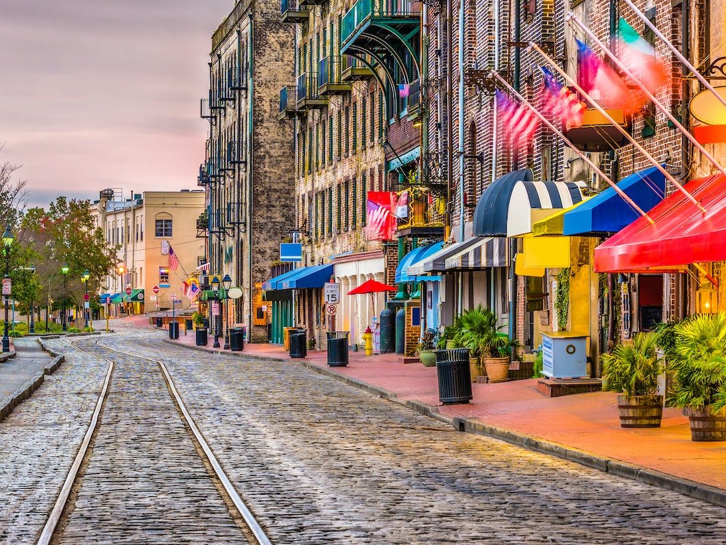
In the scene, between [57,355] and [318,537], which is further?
[57,355]

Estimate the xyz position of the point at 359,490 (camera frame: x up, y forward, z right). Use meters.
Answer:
(-2.16, 16.02, -0.04)

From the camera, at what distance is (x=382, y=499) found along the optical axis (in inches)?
599

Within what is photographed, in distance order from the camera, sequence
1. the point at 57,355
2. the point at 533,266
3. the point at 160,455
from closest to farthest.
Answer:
the point at 160,455
the point at 533,266
the point at 57,355

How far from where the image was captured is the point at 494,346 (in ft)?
120

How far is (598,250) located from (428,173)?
23361mm

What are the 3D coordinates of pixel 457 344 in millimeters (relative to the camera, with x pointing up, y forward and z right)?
(-1705, 38029, 2232)

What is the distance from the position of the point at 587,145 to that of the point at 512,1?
10548 millimetres

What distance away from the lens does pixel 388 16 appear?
51987 mm

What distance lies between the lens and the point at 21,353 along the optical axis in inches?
2574

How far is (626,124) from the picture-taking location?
29587mm

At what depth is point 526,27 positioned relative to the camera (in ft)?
126

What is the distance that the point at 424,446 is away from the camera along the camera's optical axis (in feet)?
70.2

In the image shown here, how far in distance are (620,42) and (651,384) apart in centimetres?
595

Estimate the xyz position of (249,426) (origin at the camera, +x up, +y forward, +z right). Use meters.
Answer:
(-2.42, 25.22, -1.79)

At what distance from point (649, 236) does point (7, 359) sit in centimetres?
3677

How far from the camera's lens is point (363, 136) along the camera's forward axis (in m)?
61.4

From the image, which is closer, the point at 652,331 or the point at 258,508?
the point at 258,508

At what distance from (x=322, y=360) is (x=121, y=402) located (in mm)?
20803

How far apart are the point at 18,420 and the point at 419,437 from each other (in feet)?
26.9

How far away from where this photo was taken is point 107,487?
16.5m

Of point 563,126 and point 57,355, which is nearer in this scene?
point 563,126

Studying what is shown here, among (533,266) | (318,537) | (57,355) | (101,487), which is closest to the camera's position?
(318,537)
